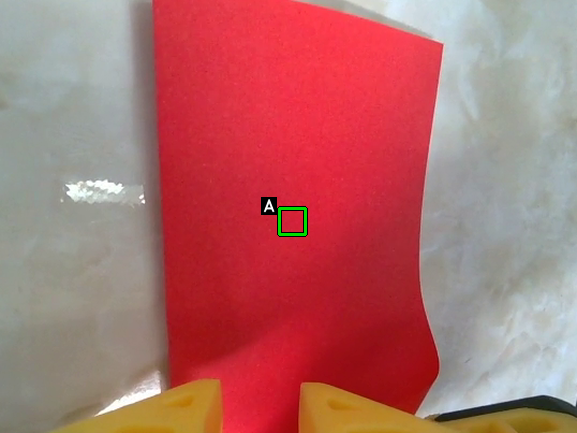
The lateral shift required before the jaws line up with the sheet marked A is 0.008 m to the right.
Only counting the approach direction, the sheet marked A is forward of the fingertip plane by 0.039 m.
